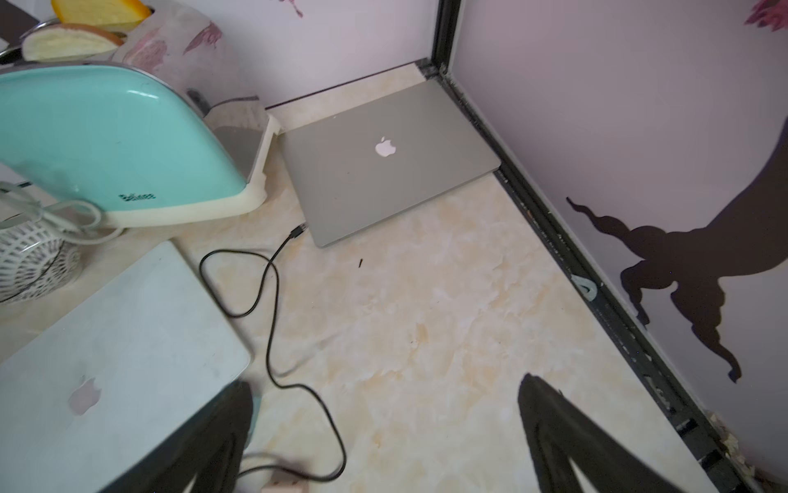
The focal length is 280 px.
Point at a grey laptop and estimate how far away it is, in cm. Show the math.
Pixel: (373, 160)
Edges: (296, 192), (466, 118)
Size in pixels = sqrt((466 - 296)^2 + (192 - 118)^2) = 185 px
Actual size: about 31.5 cm
Depth = focal length * actual size / size in pixels = 280 * 31.5 / 185 = 47.7 cm
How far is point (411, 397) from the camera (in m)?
0.317
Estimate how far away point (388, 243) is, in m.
0.398
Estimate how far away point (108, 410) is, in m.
0.304
